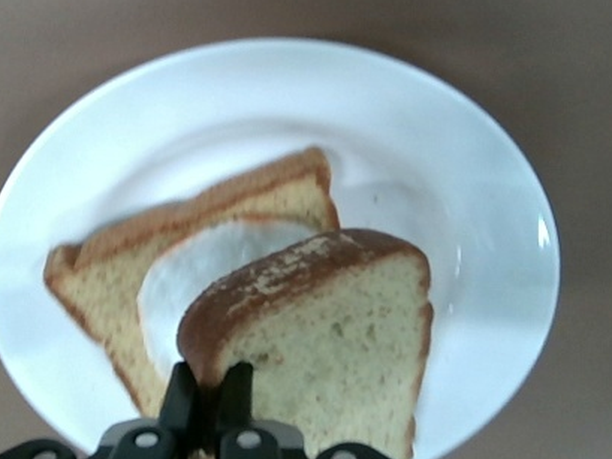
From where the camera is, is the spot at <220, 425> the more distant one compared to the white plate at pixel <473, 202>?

no

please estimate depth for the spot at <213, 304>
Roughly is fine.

roughly 16 centimeters

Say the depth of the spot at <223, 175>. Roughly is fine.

roughly 22 centimeters

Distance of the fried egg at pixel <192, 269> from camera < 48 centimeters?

yes

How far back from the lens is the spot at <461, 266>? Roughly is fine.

roughly 24 centimeters

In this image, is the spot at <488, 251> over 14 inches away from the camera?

no

